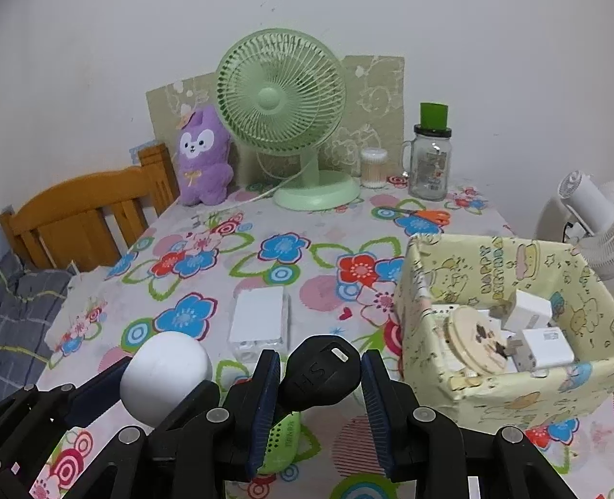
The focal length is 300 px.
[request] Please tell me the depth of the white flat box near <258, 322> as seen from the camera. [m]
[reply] Approx. 0.279 m
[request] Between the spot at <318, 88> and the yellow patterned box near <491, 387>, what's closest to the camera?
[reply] The yellow patterned box near <491, 387>
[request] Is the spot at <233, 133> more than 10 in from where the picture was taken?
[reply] Yes
